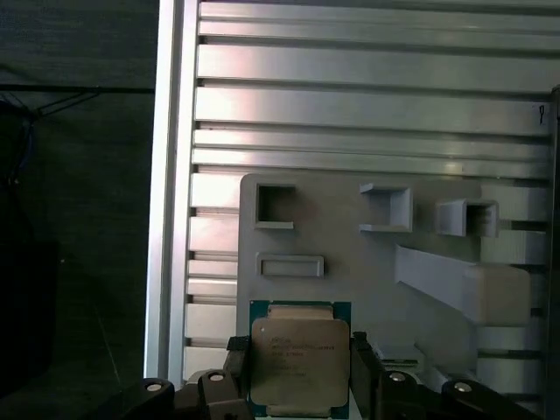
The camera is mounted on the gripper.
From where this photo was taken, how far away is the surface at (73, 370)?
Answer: Maybe 115 cm.
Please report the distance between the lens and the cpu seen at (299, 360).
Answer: It's roughly 15 cm from the lens.
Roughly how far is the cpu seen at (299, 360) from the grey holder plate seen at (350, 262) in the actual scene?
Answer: Estimated: 17 cm.
